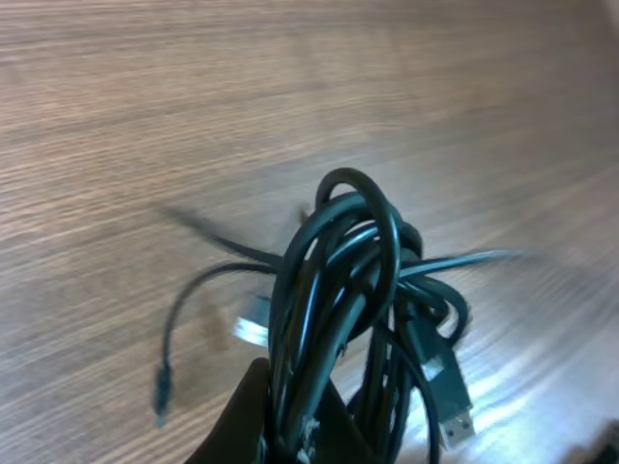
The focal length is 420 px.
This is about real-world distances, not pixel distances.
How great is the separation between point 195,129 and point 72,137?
0.248 ft

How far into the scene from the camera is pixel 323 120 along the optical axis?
33.5cm

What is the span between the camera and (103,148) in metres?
0.250

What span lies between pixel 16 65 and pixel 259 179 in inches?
6.38

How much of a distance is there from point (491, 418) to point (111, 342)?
301 mm

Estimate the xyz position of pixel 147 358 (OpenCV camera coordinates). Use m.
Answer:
(-0.093, 0.073, 0.235)

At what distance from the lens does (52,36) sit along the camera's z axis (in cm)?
25.0

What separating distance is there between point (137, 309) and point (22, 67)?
15.9 centimetres

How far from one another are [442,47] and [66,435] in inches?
17.78

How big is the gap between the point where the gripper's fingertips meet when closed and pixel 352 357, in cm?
21.5

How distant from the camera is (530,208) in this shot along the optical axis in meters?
0.437

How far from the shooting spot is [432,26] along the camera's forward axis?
16.97 inches

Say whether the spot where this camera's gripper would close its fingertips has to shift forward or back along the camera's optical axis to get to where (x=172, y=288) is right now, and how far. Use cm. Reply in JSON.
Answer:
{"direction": "forward", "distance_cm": 15.5}

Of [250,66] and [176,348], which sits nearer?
[176,348]

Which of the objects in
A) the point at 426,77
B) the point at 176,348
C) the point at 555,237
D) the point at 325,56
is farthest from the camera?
the point at 555,237

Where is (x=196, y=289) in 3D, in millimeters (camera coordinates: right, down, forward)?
(-70, 36, 257)

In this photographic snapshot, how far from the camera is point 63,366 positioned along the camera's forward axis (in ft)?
0.702

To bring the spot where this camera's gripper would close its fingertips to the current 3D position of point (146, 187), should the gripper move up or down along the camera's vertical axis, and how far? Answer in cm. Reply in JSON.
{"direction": "up", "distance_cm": 6.2}

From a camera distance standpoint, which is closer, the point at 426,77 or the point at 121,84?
the point at 121,84

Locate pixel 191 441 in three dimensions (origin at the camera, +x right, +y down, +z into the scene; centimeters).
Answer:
(-6.8, 12.0, 23.6)

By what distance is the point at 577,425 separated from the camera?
395 mm

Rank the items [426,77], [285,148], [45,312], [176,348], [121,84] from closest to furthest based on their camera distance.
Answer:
[45,312]
[176,348]
[121,84]
[285,148]
[426,77]

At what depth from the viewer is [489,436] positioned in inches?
13.49

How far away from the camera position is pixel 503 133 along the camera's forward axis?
17.54 inches

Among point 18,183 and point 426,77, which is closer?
point 18,183

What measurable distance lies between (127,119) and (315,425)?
25.0 cm

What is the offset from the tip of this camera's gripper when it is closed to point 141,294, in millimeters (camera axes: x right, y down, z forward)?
(-93, 3, 146)
